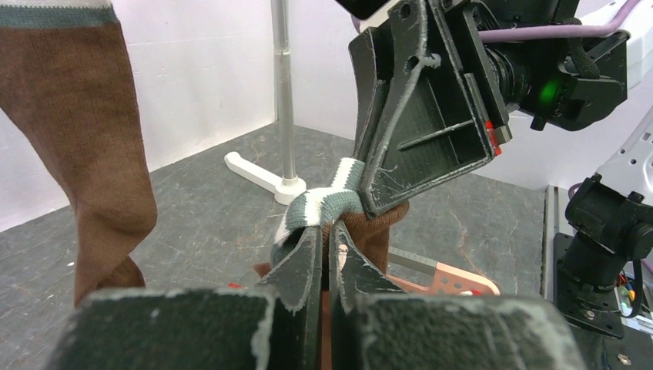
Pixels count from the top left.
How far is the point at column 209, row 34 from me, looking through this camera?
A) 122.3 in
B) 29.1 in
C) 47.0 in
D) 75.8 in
B
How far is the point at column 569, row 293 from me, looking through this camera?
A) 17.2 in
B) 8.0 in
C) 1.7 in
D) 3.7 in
A
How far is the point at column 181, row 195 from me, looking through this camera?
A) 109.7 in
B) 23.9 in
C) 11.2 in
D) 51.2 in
B
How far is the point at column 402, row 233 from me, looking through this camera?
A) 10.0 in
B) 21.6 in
B
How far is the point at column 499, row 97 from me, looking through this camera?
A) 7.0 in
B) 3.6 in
A
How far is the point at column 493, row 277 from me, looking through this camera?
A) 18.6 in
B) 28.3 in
A
